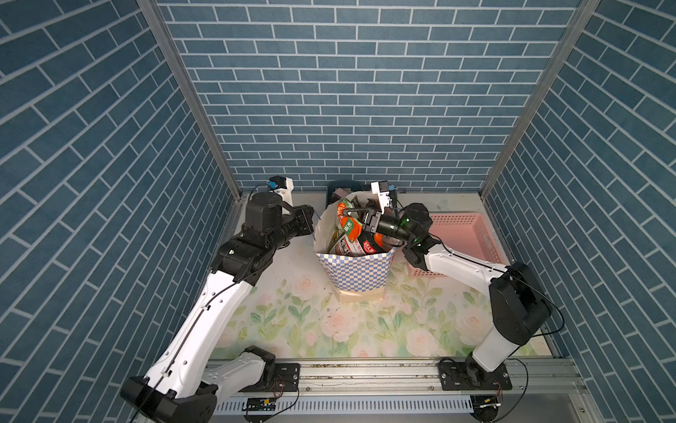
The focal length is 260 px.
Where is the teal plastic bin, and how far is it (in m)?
(343, 183), 1.209 m
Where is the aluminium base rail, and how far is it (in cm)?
(326, 379), 76.1 cm
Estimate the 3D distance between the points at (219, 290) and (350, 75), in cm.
76.5
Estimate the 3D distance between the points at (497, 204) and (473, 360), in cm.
76.7
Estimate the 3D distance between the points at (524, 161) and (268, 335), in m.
1.12
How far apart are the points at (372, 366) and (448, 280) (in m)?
0.40
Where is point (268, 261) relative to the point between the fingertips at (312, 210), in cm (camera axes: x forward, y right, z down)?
-19.9, -5.5, 10.1
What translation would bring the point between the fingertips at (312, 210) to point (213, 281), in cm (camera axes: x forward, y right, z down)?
-25.6, -12.9, 12.5
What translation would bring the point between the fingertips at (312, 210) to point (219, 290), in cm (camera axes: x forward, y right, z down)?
-26.7, -11.4, 13.8
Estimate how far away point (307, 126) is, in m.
1.01
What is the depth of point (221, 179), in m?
1.15
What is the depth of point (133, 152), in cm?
67.2
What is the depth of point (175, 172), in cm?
83.3
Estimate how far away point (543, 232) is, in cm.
89.3
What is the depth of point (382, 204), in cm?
70.1
